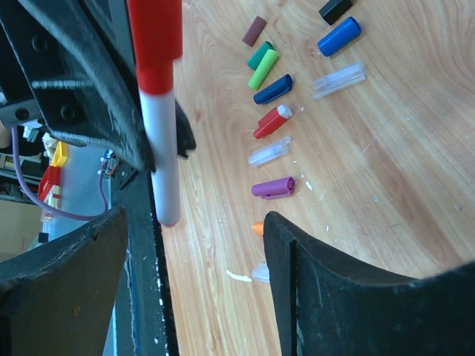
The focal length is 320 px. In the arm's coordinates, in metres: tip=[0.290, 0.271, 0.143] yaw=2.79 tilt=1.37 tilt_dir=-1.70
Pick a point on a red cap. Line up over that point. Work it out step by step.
Red cap: at (154, 15)
Going straight down, the gripper lands at: (335, 247)
Offset right in the image ≈ 0.071 m (measured in the arm's xy plane; from this camera angle, the point appears left of the landing spot)
Offset up in the image ≈ 0.013 m
Image right, in the arm's axes = (cos(yaw), sin(yaw)) = (cos(2.79), sin(2.79)) = (-0.939, 0.344)
Image up, in the arm's axes = (-sin(yaw), cos(yaw)) = (-0.344, -0.939)
Move = offset right × image right + offset up × image up = 0.071 × (-0.939, 0.344) + 0.013 × (-0.344, -0.939) = (-0.071, 0.012) m
Target = tip + move = (0.290, 0.271) + (-0.071, 0.012) = (0.219, 0.283) m
Length of the move = √((-0.071)² + 0.012²) = 0.072 m
Already lined up (within 0.02 m)? 0.072 ≥ 0.02, so no
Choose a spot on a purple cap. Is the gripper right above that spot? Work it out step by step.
Purple cap: at (274, 189)
Going straight down, the gripper lands at: (335, 247)
Offset right in the image ≈ -0.040 m
Offset up in the image ≈ 0.053 m
Image right, in the arm's axes = (cos(yaw), sin(yaw)) = (cos(2.79), sin(2.79)) = (-0.939, 0.344)
Image up, in the arm's axes = (-sin(yaw), cos(yaw)) = (-0.344, -0.939)
Move = offset right × image right + offset up × image up = -0.040 × (-0.939, 0.344) + 0.053 × (-0.344, -0.939) = (0.019, -0.064) m
Target = tip + move = (0.290, 0.271) + (0.019, -0.064) = (0.309, 0.207) m
Length of the move = √(0.019² + (-0.064)²) = 0.067 m
Lined up (within 0.02 m)? 0.067 ≥ 0.02, so no
